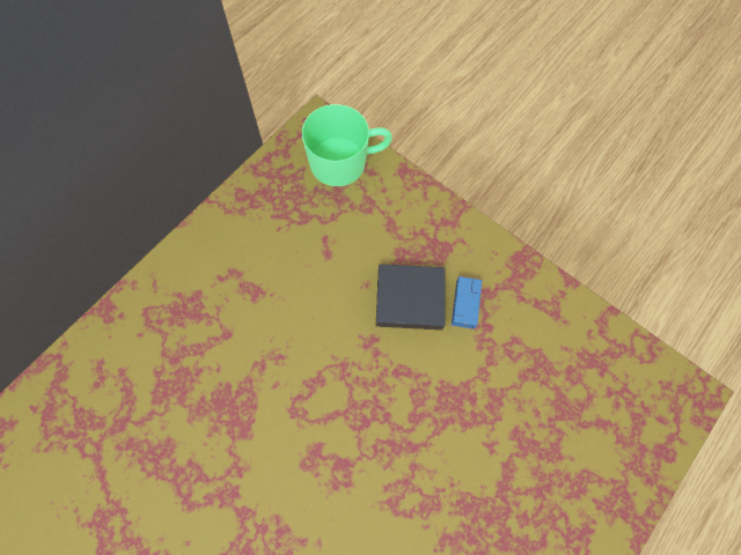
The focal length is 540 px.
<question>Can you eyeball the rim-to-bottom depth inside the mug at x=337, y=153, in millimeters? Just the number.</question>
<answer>71</answer>
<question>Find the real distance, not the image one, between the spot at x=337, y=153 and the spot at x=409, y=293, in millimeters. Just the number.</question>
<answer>242</answer>
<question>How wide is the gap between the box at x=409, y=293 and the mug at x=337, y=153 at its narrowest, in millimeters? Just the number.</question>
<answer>135</answer>
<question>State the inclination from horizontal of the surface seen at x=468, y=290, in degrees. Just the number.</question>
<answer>0</answer>
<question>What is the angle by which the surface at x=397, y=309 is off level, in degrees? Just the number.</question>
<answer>0</answer>
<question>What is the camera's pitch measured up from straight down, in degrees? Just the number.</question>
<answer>20</answer>
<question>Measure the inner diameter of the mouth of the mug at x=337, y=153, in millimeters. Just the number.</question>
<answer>87</answer>
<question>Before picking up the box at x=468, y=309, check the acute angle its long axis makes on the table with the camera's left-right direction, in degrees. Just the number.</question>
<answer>80</answer>
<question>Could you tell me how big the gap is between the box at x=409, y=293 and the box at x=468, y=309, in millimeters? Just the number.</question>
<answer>11</answer>
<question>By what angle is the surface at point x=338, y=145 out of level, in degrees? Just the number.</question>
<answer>1</answer>
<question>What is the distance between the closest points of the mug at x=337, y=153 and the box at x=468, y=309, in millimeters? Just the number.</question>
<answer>203</answer>
